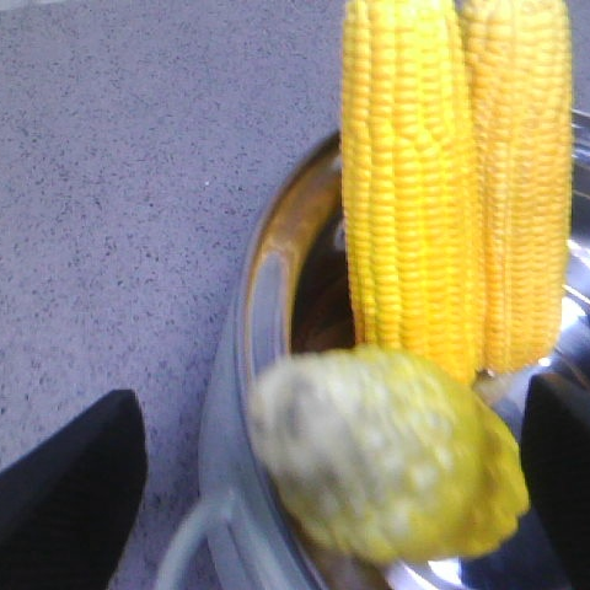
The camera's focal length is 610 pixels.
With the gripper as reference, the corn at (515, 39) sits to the right.
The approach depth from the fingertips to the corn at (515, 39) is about 11.9 cm.
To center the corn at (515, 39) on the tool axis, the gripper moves 6.3 cm right and 6.8 cm up.
